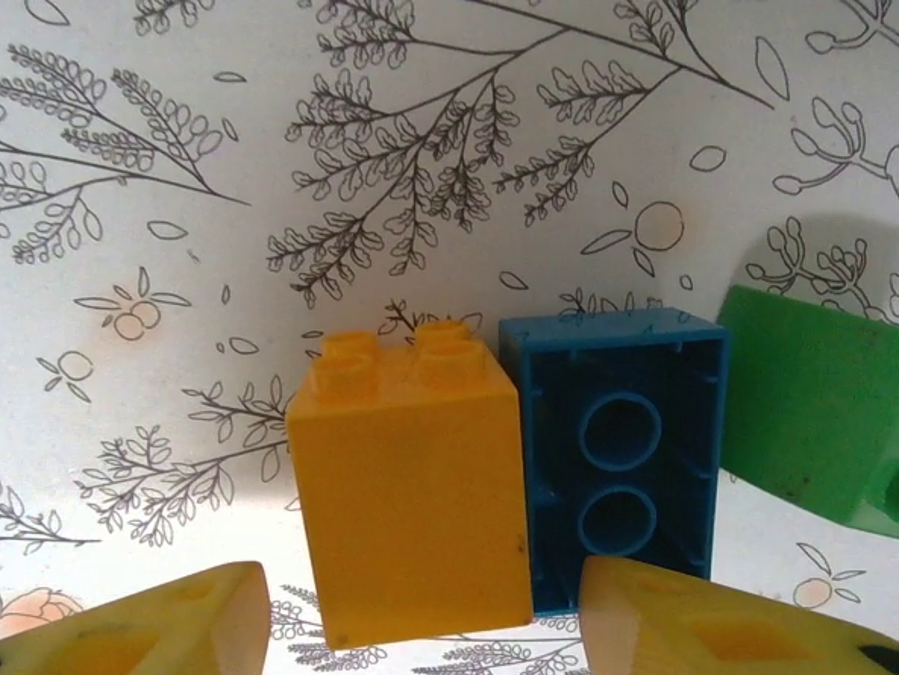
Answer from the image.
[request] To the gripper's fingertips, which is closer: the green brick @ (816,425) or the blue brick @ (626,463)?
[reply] The blue brick.
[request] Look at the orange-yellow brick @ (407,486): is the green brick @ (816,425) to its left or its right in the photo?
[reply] Right.
